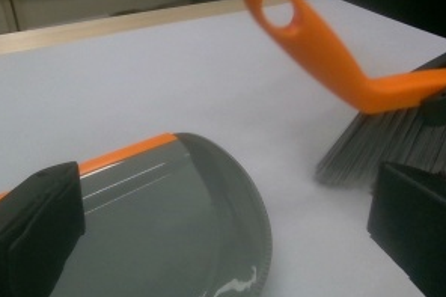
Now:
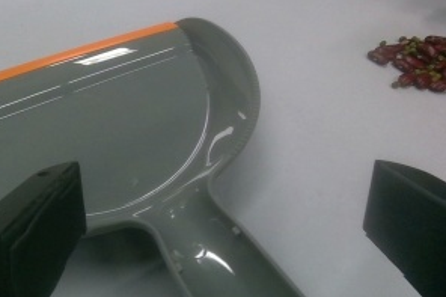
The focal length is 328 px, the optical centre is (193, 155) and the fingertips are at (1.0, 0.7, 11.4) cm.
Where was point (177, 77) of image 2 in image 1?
[183, 191]
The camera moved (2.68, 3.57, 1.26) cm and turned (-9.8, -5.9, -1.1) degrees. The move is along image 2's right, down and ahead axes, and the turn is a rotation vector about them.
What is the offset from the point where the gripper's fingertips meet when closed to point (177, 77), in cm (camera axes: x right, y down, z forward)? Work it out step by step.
In image 1: (183, 191)
Lens distortion: small
Without the rotation = (183, 191) rotated by (9.8, 5.9, 1.1) degrees = (217, 135)
Disparity in y = 135 - 77 = 58 px
Pixels from centre = 135 - 155 = -20 px
Depth = (focal length * move down - pixels from centre * move ahead) / disparity = (328 * 3.57 - (-20) * 1.26) / 58 = (1170.96 - (-25.2)) / 58 = 1196.16 / 58 = 20.6 cm
Right of the camera = (x - centre x) * depth / focal length = (177 - 193) * 20.6 / 328 = -1.0 cm
Down from the camera = (y - centre y) * depth / focal length = (77 - 155) * 20.6 / 328 = -4.9 cm
Offset = (right, down, depth) - fingertips = (-1.0, -4.9, 20.6) - (1.0, 0.7, 11.4) = (-2.0, -5.6, 9.2) cm
Between the fingers? no
